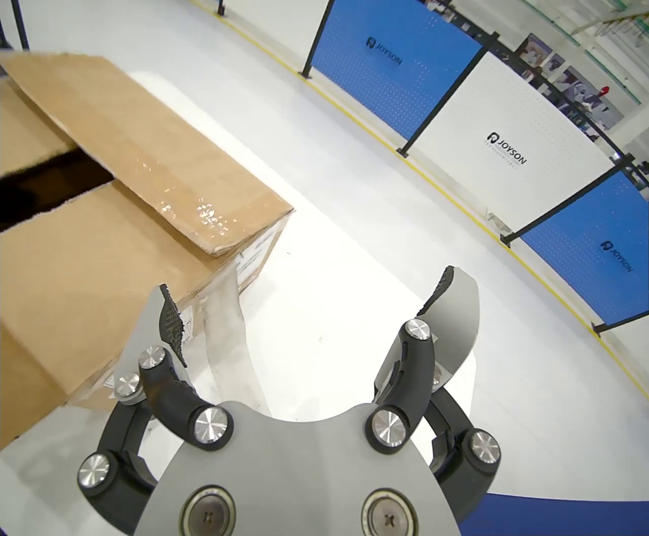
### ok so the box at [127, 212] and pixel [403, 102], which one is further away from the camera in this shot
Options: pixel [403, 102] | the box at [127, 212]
pixel [403, 102]

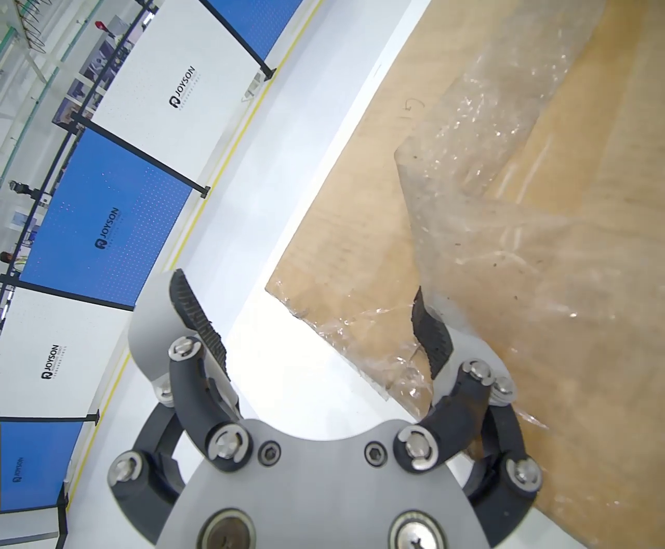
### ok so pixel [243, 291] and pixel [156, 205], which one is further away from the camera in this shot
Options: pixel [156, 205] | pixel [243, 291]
pixel [156, 205]

